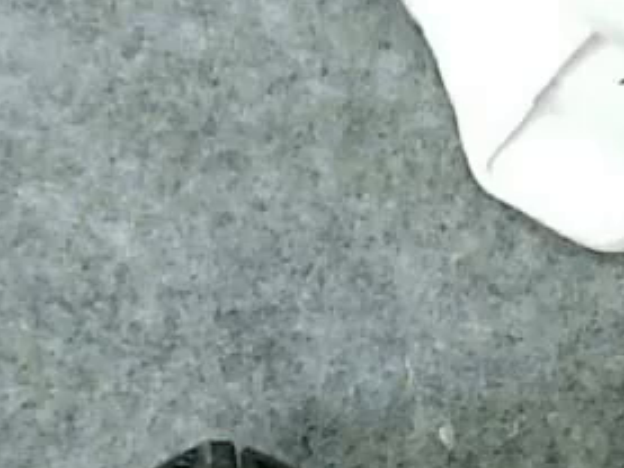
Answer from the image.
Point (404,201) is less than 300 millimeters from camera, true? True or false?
true
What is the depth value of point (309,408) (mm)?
Approximately 159 millimeters.
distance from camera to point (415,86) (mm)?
Its depth is about 167 millimeters.
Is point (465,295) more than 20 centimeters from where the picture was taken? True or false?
false
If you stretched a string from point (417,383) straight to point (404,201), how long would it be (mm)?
They're about 29 millimeters apart.
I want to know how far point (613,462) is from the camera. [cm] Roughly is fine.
Looks like 15 centimeters.
